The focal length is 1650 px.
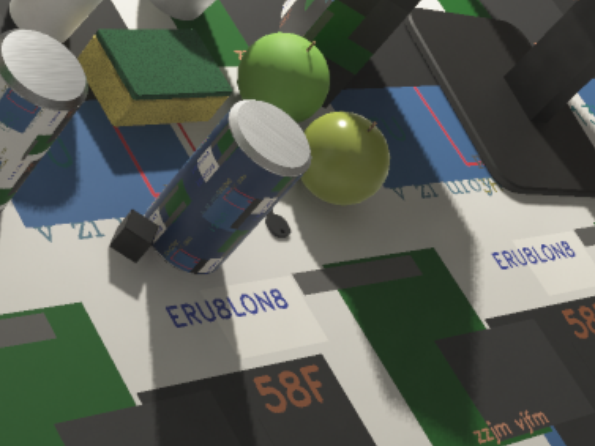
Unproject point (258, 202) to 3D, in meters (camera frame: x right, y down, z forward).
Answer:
(-0.027, -0.014, 1.105)

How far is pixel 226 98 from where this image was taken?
1263 millimetres

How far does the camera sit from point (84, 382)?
1036mm

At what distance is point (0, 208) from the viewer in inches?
42.01

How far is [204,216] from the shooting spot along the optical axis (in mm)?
1115

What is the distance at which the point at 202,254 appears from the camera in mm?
1137

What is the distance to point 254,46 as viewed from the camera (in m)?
1.298

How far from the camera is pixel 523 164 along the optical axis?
149.8 cm

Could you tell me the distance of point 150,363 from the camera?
1.080 metres

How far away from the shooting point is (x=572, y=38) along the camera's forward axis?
1521mm
